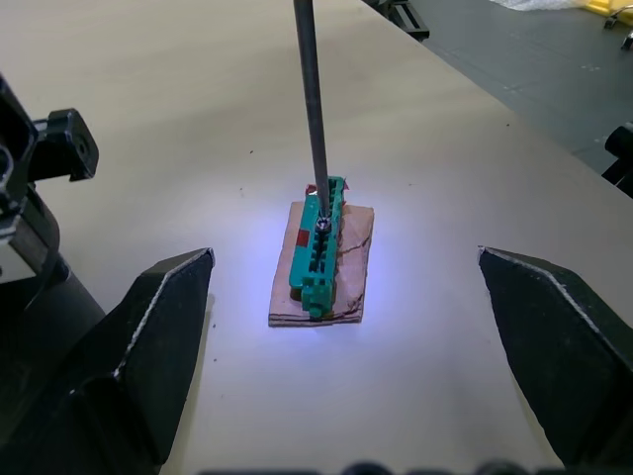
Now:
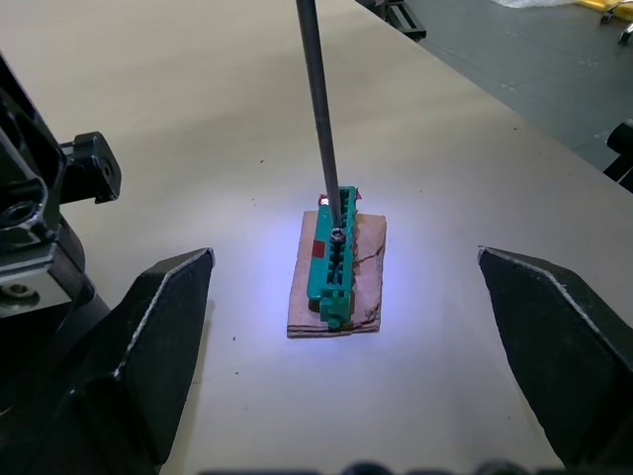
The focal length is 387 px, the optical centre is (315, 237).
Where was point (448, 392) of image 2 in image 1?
[427, 383]
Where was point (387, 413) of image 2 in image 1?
[364, 402]
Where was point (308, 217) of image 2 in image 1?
[294, 207]
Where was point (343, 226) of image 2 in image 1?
[329, 215]
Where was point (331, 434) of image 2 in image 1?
[308, 423]
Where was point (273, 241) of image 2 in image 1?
[259, 232]
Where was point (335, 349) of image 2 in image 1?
[316, 339]
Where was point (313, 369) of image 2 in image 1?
[292, 358]
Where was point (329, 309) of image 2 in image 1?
[311, 298]
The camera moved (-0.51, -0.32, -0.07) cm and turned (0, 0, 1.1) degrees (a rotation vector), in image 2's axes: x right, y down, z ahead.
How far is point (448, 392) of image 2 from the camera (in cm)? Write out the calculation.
Match in image 1: (427, 383)
Lens distortion: small
With the camera's turn undone = (427, 383) rotated by (0, 0, -1.1) degrees = (430, 381)
Shift in x = 430 - 448 = -18 px
Pixels from centre = 430 - 315 = 115 px
Depth = (focal length * move right - pixels from centre * move ahead) / shift = (387 * (-0.51) - 115 * (-0.07)) / (-18) = (-197.37 - (-8.05)) / (-18) = -189.32 / (-18) = 10.5 cm
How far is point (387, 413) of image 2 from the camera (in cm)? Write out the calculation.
Match in image 1: (364, 402)
Lens distortion: small
With the camera's turn undone = (364, 402) rotated by (0, 0, -1.1) degrees = (367, 401)
Shift in x = 367 - 387 = -20 px
Pixels from centre = 367 - 315 = 52 px
Depth = (focal length * move right - pixels from centre * move ahead) / shift = (387 * (-0.51) - 52 * (-0.07)) / (-20) = (-197.37 - (-3.64)) / (-20) = -193.73 / (-20) = 9.7 cm
